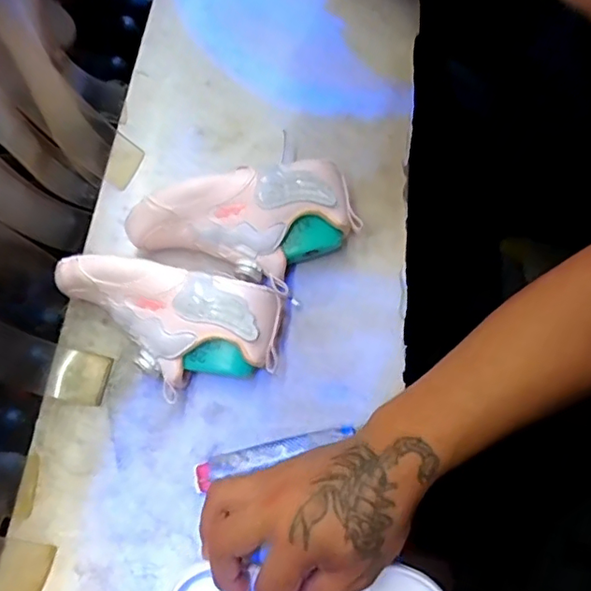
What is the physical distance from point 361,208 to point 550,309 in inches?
8.29

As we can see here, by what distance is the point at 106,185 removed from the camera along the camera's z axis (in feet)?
1.790

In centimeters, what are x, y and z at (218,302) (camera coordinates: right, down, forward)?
(-5.8, 0.5, 42.6)

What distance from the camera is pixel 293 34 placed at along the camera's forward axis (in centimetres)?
58.4

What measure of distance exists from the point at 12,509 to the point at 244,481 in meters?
0.195

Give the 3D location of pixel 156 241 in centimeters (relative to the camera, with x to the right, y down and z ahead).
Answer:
(-11.8, -4.6, 48.3)

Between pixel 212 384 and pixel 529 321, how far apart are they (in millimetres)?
247

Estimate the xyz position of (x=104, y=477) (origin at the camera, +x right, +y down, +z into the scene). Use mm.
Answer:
(-151, 143, 448)

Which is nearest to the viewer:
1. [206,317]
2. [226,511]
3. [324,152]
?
[226,511]

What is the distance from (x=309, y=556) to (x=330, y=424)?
0.412 feet

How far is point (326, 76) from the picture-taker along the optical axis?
581 mm

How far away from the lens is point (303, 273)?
0.496 metres

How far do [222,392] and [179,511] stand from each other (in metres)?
0.096

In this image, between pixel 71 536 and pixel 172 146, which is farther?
pixel 172 146

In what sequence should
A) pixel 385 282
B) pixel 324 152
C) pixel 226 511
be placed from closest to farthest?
pixel 226 511, pixel 385 282, pixel 324 152

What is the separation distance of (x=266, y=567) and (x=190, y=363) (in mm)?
160

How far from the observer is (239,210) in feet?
1.503

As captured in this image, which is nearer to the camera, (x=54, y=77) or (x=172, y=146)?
(x=54, y=77)

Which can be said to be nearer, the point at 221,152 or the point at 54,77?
the point at 54,77

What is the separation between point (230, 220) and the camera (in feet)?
1.508

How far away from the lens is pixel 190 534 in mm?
426

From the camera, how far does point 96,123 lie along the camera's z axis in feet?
1.819

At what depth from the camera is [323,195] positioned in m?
0.463
